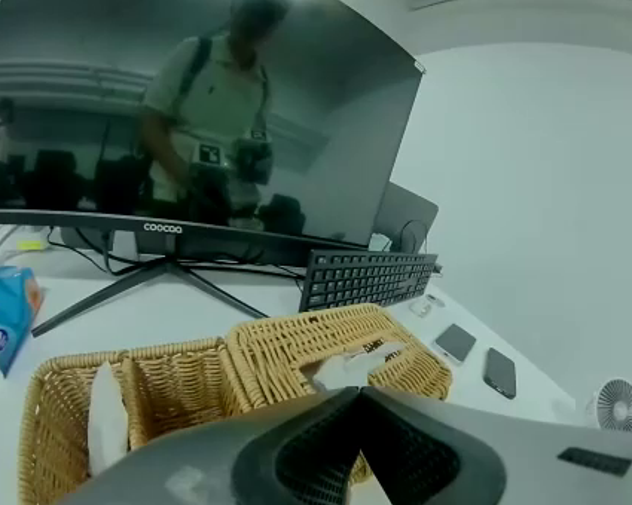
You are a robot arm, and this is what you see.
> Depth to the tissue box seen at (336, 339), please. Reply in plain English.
In camera coordinates, the tissue box seen at (336, 339) has a depth of 18.4 centimeters.
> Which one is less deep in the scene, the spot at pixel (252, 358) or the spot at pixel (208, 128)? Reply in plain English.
When the spot at pixel (252, 358) and the spot at pixel (208, 128) are compared by distance to the camera, the closer is the spot at pixel (252, 358).
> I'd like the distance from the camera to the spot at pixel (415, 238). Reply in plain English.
From the look of it, the spot at pixel (415, 238) is 56.8 centimeters from the camera.
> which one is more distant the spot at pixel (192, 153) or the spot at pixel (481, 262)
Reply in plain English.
Of the spot at pixel (192, 153) and the spot at pixel (481, 262), the more distant from the viewpoint is the spot at pixel (481, 262).
